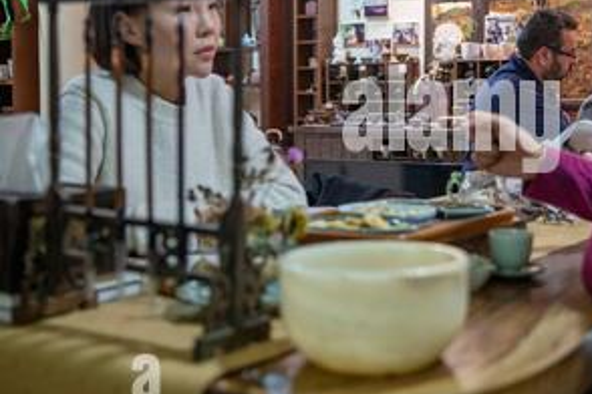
**Work out how far the woman with black bangs at (164, 89) is from the camera's viewpoint.**
about 2.30 meters

**How far is the woman's white knit sweater at (164, 143) from the wooden table at (472, 372)?**
about 1.04 meters

**I want to know how far the woman's white knit sweater at (164, 143) is from the camera.**
about 2.26 meters

**Find the depth of the wooden table at (472, 372).**
about 1.43 meters

